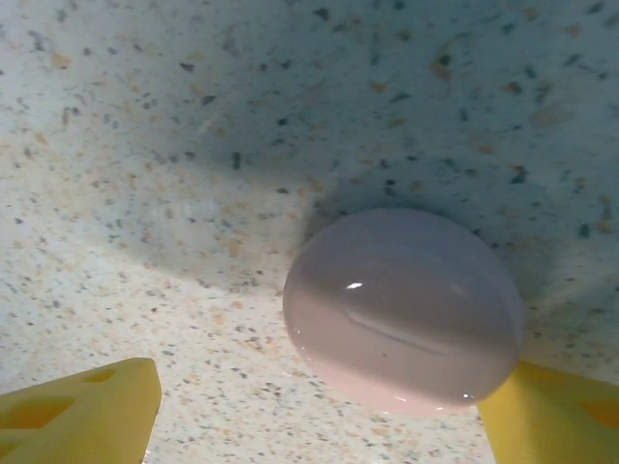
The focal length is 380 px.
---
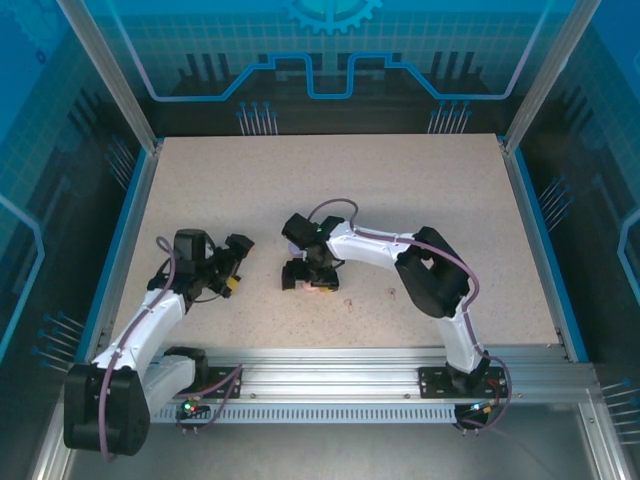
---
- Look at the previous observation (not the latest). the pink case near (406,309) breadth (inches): 2.0
